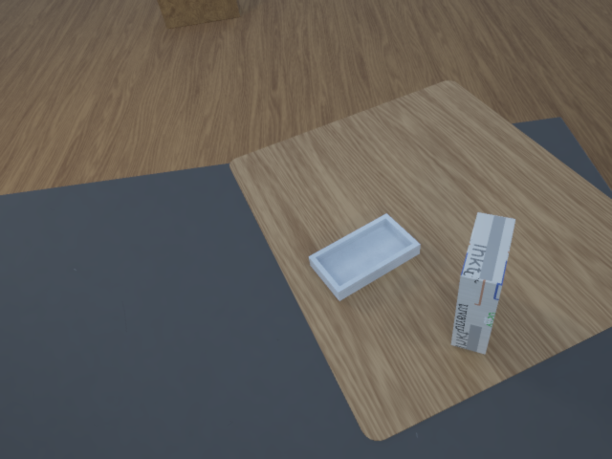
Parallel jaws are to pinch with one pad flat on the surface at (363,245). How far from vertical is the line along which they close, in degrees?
About 0°

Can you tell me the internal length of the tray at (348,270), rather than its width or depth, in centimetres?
About 7.6 cm

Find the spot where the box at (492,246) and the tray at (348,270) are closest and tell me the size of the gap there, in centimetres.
About 4.9 cm

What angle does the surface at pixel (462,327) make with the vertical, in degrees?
About 0°

